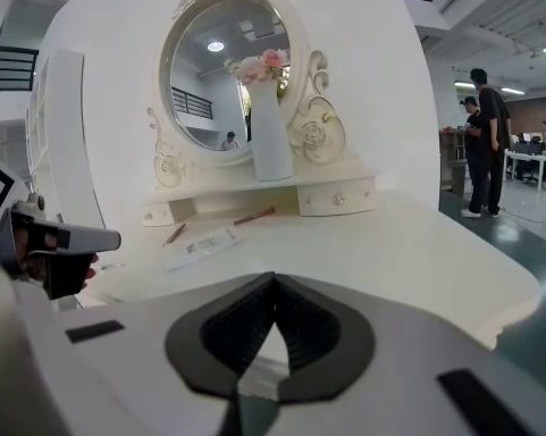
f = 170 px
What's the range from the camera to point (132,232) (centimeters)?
49.2
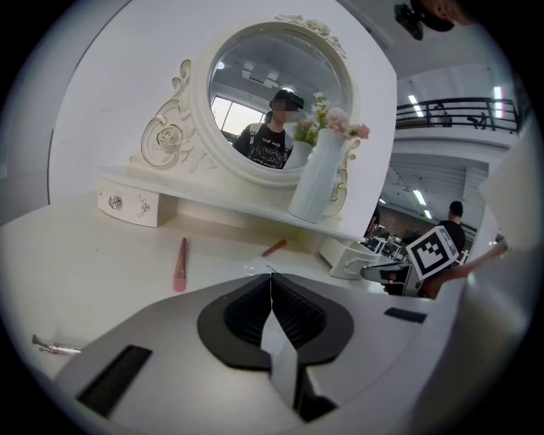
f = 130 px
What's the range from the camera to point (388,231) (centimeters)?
387.3
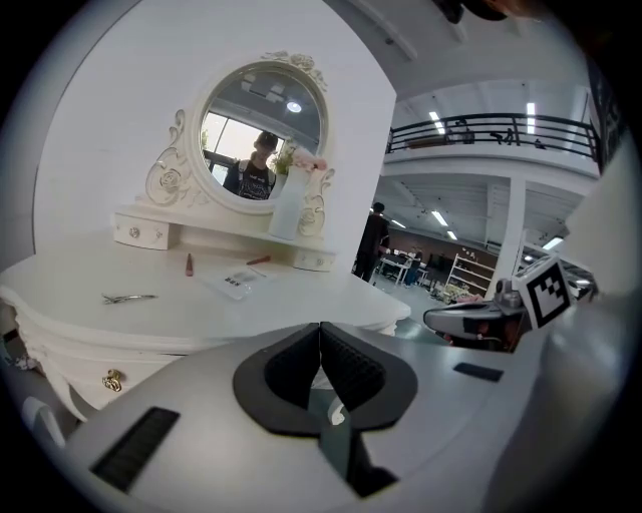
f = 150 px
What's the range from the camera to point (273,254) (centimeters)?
55.7
